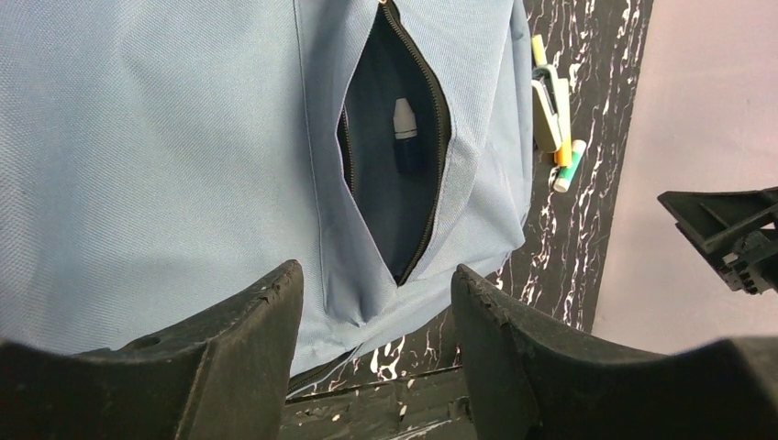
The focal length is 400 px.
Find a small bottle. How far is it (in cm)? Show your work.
Location: (409, 153)
Edge pixels: (402, 98), (411, 174)
Size in the image = √((411 - 402)² + (174 - 98)²) = 77 px
Real size ≈ 4.5 cm
Distance from the camera = focal length · real size / size in the image = 400 · 4.5 / 77 = 23.4 cm
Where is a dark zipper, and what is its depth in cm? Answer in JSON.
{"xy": [404, 34], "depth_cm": 20.9}
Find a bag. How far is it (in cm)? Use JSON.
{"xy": [204, 150], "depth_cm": 21.1}
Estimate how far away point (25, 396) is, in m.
0.037
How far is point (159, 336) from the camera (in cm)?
7.9
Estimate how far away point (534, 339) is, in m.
0.076
